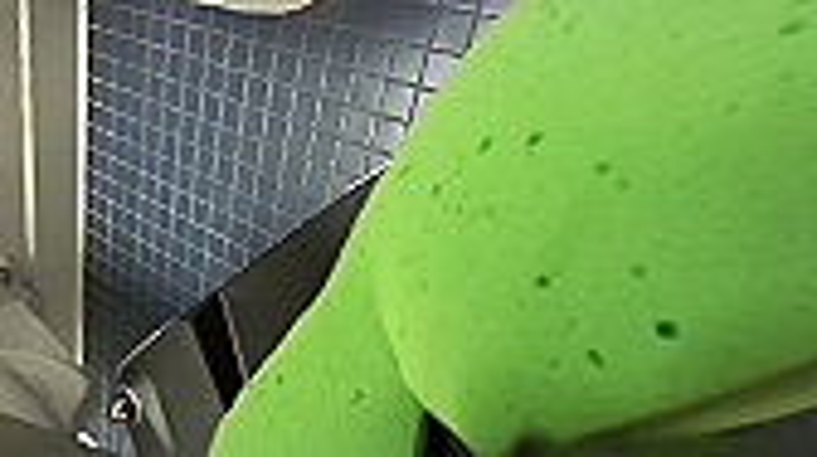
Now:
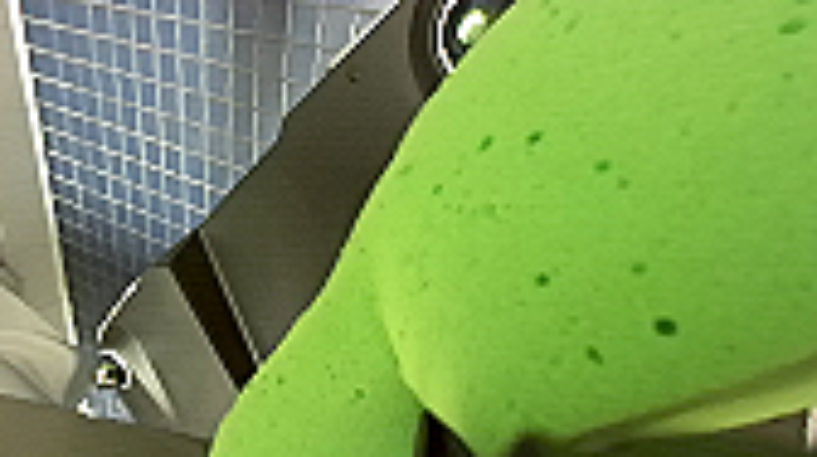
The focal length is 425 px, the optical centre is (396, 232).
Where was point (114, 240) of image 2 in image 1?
[134, 274]
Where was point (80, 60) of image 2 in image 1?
[132, 118]
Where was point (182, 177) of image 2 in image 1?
[206, 229]
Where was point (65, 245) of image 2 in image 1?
[88, 274]
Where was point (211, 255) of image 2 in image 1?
[226, 314]
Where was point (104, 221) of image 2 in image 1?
[127, 256]
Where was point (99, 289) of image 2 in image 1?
[111, 316]
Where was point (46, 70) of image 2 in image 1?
[100, 121]
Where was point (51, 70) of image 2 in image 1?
[105, 122]
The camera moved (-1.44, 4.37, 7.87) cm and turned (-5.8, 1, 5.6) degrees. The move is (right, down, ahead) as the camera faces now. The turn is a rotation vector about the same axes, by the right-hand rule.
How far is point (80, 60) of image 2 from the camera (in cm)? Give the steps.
In image 1: (132, 118)
Lens distortion: small
With the camera's turn undone = (132, 118) rotated by (5.8, -1, -5.6) degrees = (101, 97)
Disparity in y = 97 - 60 = 37 px
Pixels from centre = 97 - 232 = -135 px
Depth = (focal length * move down - pixels from centre * move ahead) / disparity = (425 * 4.37 - (-135) * 7.87) / 37 = (1857.25 - (-1062.45)) / 37 = 2919.7 / 37 = 78.9 cm
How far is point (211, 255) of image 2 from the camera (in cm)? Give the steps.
In image 1: (226, 314)
Lens distortion: small
With the camera's turn undone = (226, 314) rotated by (5.8, -1, -5.6) degrees = (227, 287)
Disparity in y = 287 - 255 = 32 px
Pixels from centre = 287 - 232 = 55 px
Depth = (focal length * move down - pixels from centre * move ahead) / disparity = (425 * 4.37 - 55 * 7.87) / 32 = (1857.25 - 432.85) / 32 = 1424.4 / 32 = 44.5 cm
